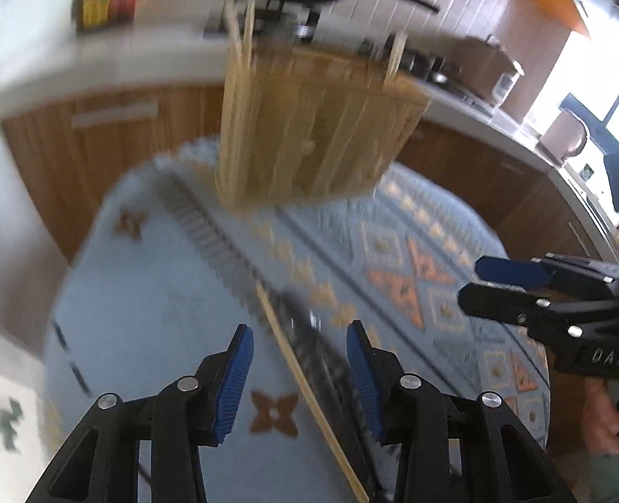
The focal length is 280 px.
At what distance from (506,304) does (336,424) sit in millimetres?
142

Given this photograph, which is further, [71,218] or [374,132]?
[71,218]

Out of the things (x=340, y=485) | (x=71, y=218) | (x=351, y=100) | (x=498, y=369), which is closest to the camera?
(x=340, y=485)

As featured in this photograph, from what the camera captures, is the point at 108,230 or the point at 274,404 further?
the point at 108,230

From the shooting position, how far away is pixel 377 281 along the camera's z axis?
10.25 inches

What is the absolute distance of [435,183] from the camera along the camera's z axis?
0.64 metres

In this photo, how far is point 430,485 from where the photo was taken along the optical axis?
0.127 ft

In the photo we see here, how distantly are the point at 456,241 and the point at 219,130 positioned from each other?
1.256 feet

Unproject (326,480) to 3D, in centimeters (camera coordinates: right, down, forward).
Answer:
(1.3, 16.1, 14.8)

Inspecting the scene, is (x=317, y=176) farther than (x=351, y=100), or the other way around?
(x=317, y=176)

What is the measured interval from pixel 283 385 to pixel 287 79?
0.694 feet

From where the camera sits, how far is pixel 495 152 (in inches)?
22.86

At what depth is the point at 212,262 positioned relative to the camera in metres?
0.22

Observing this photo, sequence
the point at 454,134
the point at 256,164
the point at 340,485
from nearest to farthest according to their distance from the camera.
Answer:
the point at 340,485 < the point at 256,164 < the point at 454,134

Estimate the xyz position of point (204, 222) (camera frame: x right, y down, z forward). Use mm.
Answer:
(-96, -27, 242)

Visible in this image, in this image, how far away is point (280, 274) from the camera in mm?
235

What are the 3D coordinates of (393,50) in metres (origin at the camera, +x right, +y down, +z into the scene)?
(0.091, -0.216, 0.232)

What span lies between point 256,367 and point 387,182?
0.29 m

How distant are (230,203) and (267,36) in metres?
0.34

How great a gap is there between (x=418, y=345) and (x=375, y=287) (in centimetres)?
6.9

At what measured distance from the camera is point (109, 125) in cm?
29.9

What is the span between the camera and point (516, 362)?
0.26 m

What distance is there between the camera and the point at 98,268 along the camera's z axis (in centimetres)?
18.5
